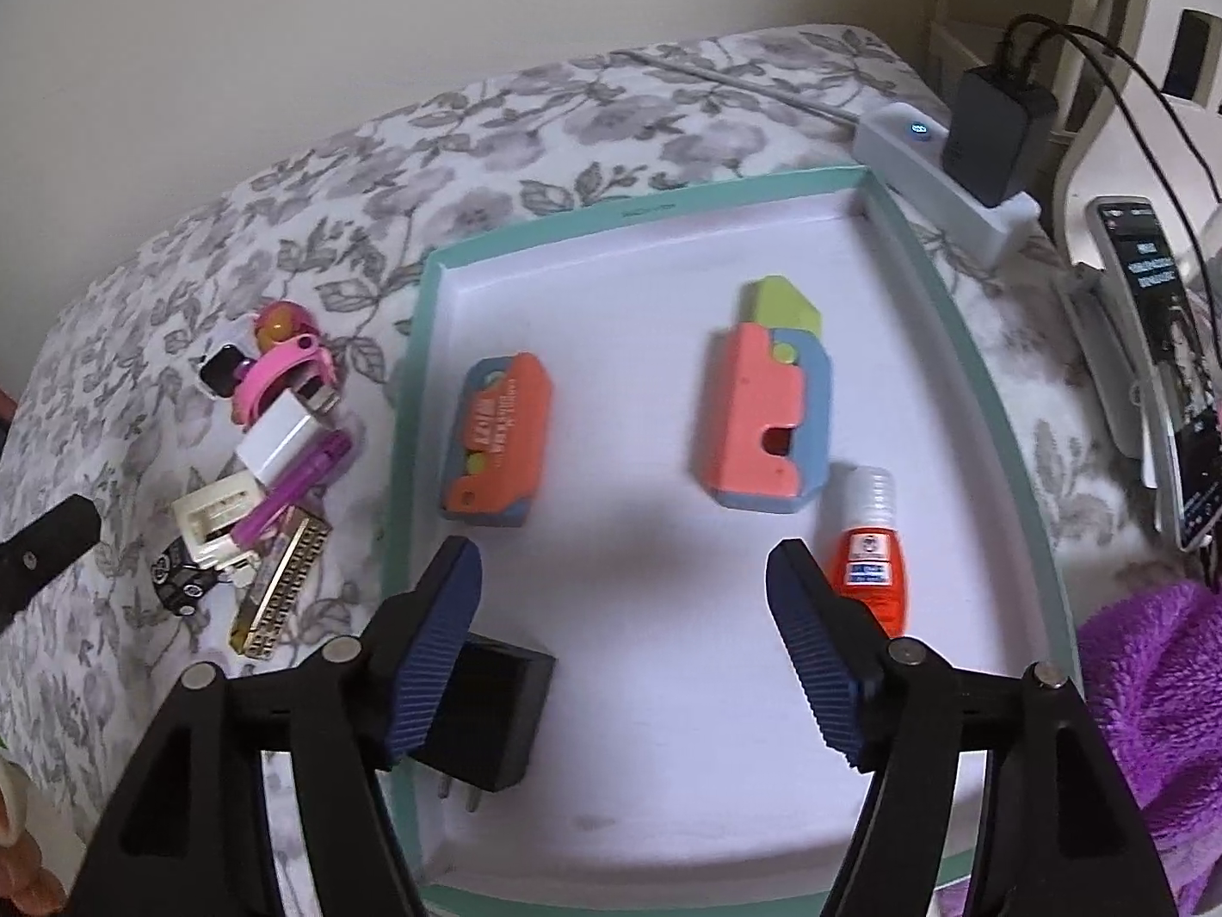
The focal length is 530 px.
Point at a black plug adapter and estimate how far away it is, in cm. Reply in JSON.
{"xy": [490, 714], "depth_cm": 14.3}
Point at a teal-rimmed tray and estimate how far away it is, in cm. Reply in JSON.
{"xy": [404, 452], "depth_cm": 20.3}
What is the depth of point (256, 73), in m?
0.358
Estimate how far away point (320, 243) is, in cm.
33.2
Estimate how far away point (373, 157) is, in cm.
37.7
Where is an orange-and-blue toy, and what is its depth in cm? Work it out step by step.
Position in the image: (501, 441)
Edge pixels: (480, 525), (520, 352)
Span in the image = sqrt((520 - 480)^2 + (525 - 352)^2) = 178 px
Physical span: about 7.1 cm
Depth = focal length * physical span / span in the image = 530 * 7.1 / 178 = 21.1 cm
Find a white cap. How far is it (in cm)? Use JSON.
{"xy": [869, 497], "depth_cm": 16.1}
